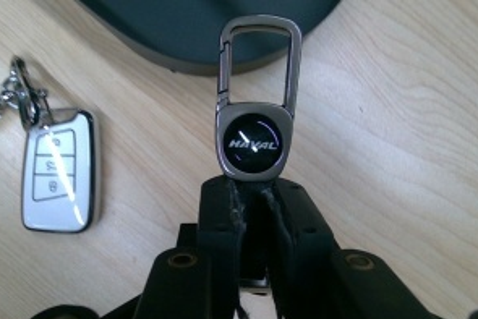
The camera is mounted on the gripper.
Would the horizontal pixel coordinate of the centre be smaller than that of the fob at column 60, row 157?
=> No
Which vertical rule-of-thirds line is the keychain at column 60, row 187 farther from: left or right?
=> Right
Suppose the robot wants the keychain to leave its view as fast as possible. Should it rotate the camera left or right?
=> Right
